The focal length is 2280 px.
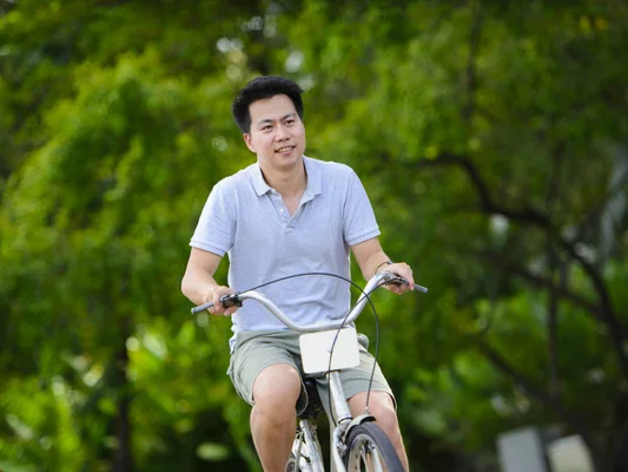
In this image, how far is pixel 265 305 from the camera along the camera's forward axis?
23.4 feet

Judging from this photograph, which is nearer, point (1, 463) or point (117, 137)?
point (117, 137)

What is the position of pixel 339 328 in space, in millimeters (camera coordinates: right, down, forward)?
(82, 294, 7250)

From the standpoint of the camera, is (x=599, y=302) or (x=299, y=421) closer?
(x=299, y=421)

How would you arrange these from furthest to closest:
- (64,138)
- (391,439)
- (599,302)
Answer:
(599,302)
(64,138)
(391,439)

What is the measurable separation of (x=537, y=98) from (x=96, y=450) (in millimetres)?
11489

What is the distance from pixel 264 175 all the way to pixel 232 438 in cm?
2943

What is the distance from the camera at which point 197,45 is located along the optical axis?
2287cm

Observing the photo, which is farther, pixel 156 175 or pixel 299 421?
pixel 156 175

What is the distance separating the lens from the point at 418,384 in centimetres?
3650

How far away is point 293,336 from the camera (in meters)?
7.81

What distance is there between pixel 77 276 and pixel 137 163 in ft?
3.76

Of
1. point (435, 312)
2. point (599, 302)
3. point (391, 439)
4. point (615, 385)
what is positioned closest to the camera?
point (391, 439)

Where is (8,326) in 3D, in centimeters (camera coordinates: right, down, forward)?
(-274, 81, 2046)

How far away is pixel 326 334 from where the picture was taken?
7277 mm

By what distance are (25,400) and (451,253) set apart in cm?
987

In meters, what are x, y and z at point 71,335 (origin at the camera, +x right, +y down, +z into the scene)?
(-2.20, 0.90, 20.65)

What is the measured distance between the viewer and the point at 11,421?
35.7 meters

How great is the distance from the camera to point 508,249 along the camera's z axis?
2905cm

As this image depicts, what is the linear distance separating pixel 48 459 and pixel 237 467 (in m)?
6.98

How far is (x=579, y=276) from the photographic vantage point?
3688cm

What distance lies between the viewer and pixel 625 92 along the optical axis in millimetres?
22943

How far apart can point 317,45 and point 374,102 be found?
1.10m
